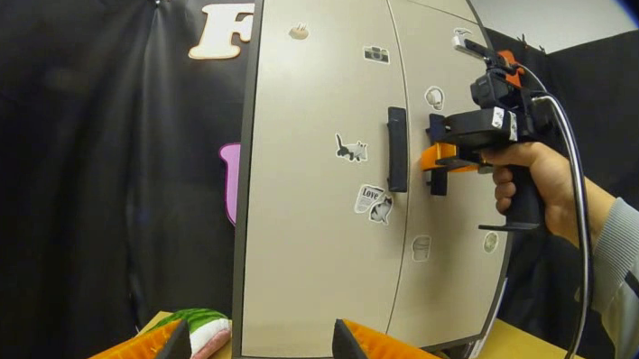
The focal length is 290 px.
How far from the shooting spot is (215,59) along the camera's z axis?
79.3cm

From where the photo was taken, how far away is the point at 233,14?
794 mm

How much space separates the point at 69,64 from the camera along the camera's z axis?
1.276 feet

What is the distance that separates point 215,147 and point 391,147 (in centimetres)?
55.7

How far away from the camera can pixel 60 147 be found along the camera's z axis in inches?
16.19

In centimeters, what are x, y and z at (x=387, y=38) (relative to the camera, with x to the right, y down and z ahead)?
(13.8, -29.4, 46.8)

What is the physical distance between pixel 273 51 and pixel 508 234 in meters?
0.576

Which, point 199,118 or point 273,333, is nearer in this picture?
point 273,333

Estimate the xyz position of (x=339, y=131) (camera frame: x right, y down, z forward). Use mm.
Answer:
(33, -83, 435)

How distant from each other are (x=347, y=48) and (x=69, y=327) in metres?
0.893

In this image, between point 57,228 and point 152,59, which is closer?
point 57,228

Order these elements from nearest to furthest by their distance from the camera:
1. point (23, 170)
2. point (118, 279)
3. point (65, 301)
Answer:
point (23, 170) < point (65, 301) < point (118, 279)

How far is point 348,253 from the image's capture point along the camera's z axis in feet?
1.403

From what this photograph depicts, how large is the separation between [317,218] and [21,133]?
0.540 meters

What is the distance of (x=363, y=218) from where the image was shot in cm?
43.4

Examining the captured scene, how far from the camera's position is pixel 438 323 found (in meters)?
0.454

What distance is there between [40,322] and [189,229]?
1.729ft

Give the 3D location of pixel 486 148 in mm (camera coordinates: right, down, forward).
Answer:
(207, -46, 312)

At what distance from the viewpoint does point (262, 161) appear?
0.410 m

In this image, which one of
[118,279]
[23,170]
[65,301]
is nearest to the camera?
[23,170]

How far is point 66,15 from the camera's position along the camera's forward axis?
1.058 feet

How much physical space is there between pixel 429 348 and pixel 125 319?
85.0 centimetres

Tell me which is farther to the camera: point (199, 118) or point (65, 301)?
point (199, 118)
